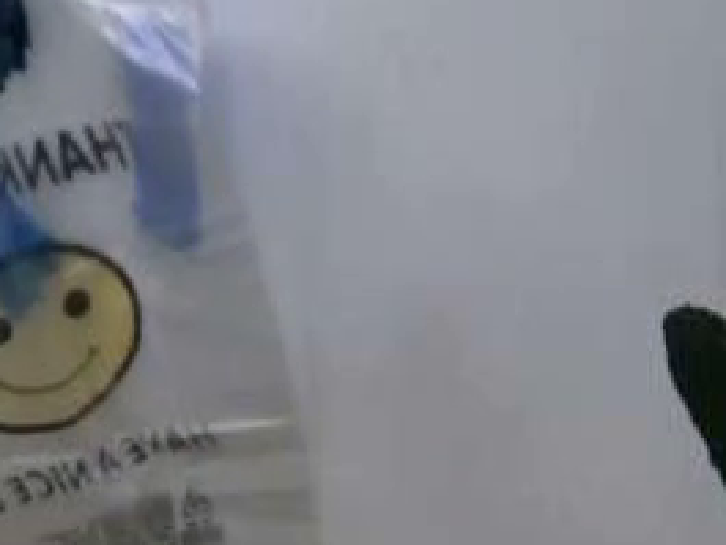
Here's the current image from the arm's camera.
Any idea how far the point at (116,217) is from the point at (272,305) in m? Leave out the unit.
0.105
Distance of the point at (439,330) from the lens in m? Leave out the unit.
0.561
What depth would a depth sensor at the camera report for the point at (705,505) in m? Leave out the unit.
0.587
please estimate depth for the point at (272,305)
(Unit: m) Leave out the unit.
0.549
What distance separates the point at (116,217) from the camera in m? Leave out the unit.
0.535
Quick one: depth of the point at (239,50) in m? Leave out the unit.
0.527
